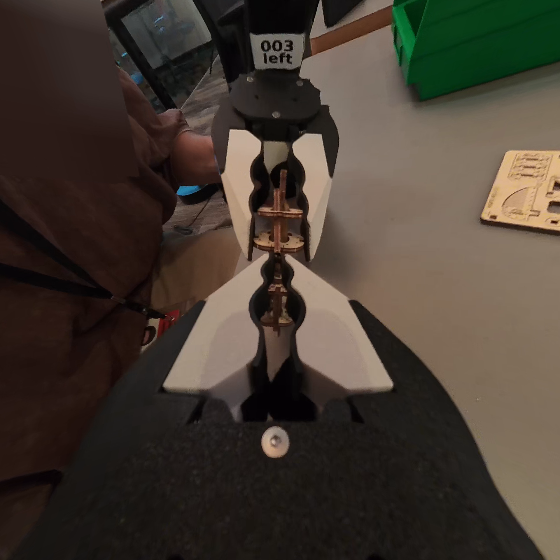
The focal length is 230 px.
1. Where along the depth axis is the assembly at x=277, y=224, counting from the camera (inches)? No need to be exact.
6
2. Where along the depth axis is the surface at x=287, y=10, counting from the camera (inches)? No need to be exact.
6
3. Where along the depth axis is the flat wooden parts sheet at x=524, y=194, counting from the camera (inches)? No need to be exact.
8
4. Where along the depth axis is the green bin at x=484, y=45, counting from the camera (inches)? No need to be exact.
10
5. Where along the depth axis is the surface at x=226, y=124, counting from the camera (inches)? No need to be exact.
7
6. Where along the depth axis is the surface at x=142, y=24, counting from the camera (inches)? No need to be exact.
115
